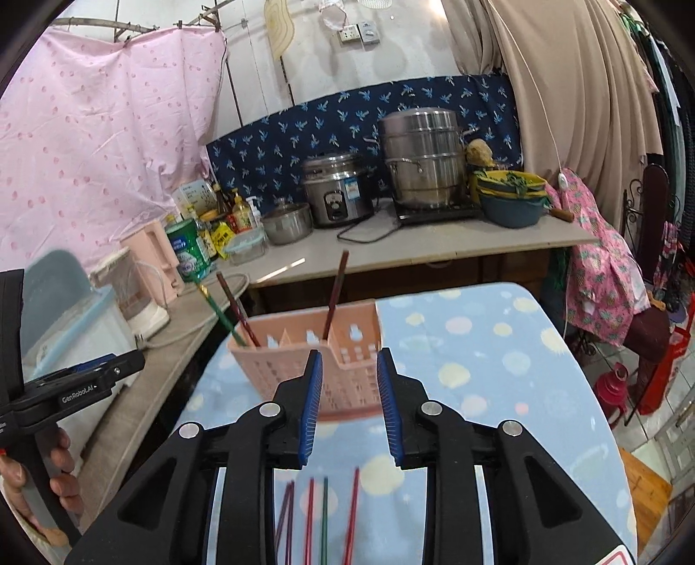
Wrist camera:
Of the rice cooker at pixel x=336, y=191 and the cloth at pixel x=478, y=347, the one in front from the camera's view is the cloth.
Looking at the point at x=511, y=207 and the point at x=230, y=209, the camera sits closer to the point at x=511, y=207.
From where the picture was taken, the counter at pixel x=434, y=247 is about 67.5 cm away.
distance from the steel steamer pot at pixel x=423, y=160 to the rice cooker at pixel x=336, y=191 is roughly 31.6 cm
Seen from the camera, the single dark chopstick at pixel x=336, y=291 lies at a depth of 30.7 cm.
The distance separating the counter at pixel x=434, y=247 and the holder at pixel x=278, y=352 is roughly 52.6 cm.
